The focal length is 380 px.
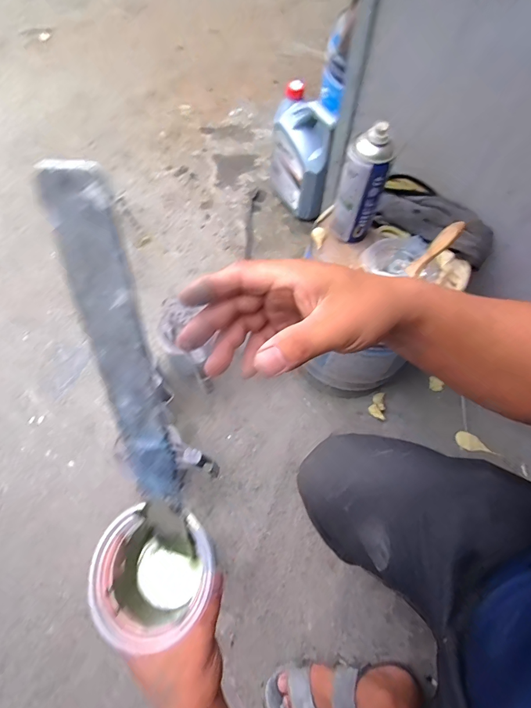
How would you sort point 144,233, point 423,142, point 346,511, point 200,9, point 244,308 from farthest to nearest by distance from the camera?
point 200,9 > point 144,233 > point 423,142 > point 346,511 > point 244,308

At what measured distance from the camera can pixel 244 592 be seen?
0.714 metres

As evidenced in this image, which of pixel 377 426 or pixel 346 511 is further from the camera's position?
pixel 377 426

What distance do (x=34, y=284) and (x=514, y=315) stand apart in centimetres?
105.6

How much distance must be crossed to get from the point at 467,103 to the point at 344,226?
223 mm

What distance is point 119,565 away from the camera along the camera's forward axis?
0.945 feet

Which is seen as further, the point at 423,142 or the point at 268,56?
the point at 268,56

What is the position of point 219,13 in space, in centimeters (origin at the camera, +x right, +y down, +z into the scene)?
(-19.0, -142.1, 157.6)

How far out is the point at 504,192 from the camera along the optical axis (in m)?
0.575

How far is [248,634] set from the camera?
684 millimetres

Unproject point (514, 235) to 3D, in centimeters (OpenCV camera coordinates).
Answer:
(40.1, -19.1, 60.8)

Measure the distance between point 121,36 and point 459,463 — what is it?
1.979 metres

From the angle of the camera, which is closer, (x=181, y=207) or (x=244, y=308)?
(x=244, y=308)

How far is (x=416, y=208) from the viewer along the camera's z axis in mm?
605

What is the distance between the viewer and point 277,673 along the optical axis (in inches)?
25.37

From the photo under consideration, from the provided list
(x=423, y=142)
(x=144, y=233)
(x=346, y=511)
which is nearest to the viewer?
(x=346, y=511)

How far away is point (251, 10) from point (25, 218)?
1324 mm

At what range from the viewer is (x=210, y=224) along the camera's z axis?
1.107m

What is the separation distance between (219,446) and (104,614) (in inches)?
21.99

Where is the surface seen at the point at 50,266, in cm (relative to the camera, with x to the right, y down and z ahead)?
(-57.0, -23.2, 100.2)

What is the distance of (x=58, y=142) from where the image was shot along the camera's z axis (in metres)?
1.246

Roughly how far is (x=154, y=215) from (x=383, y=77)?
29.10 inches

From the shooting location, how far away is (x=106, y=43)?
155.0 centimetres
